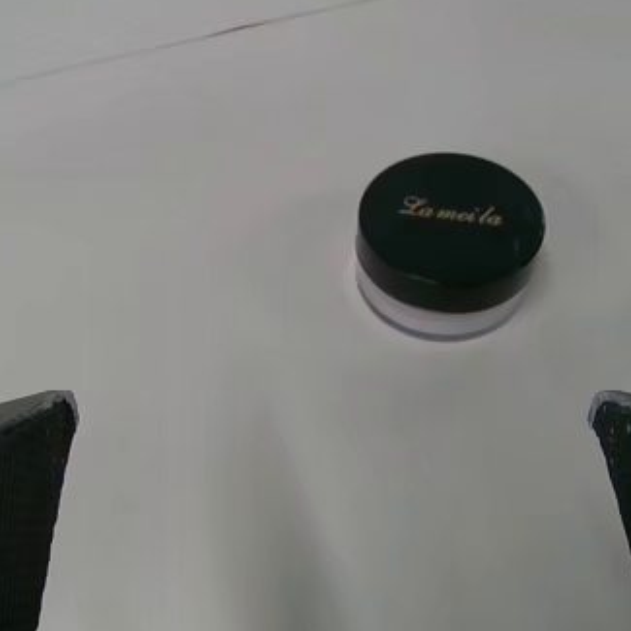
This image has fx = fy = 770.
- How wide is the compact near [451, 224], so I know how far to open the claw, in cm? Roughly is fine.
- 5 centimetres.
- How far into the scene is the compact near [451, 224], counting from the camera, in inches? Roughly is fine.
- 8 inches.
